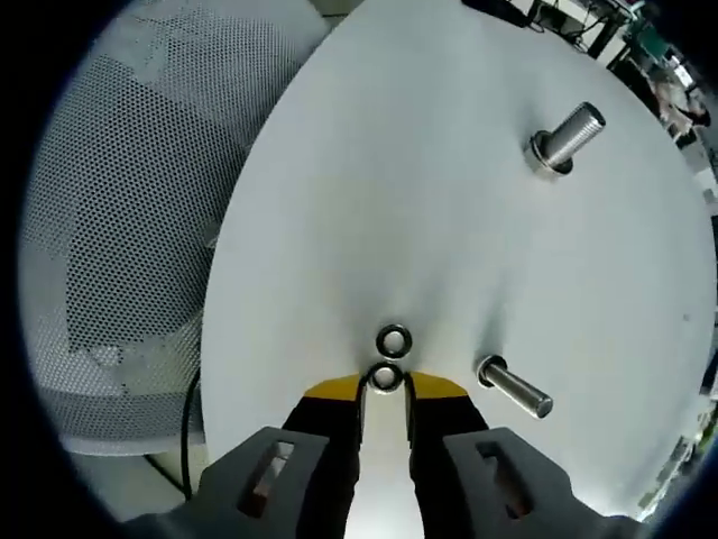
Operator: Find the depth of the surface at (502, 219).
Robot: Close to 129 millimetres.
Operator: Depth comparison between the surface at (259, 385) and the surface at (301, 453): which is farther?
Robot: The surface at (259, 385), it's more distant.
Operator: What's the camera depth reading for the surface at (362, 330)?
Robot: Depth: 126 millimetres.
